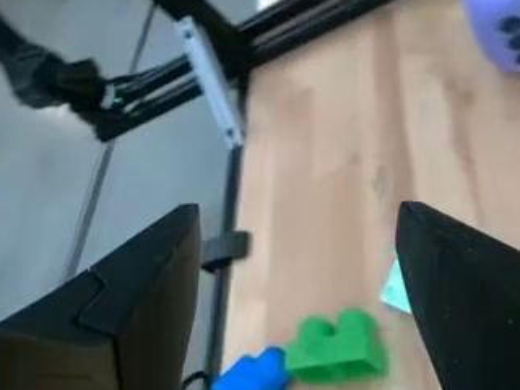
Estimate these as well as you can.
Estimate depth: the green brick at [335, 355]. Answer in cm. No need to be exact. Just the number.
Answer: 34
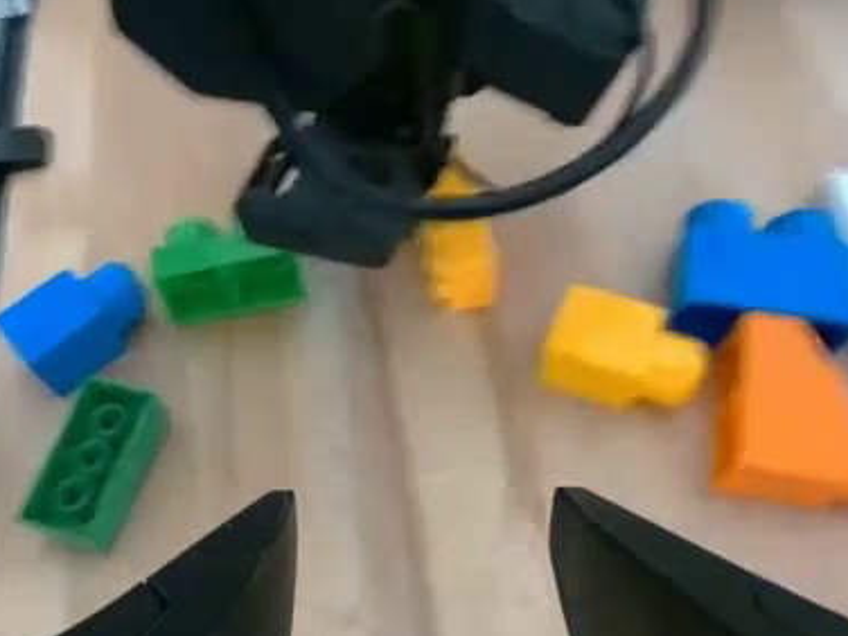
Estimate depth: the yellow brick at [621, 361]. Answer in cm. No need to be exact. Just the number.
Answer: 27
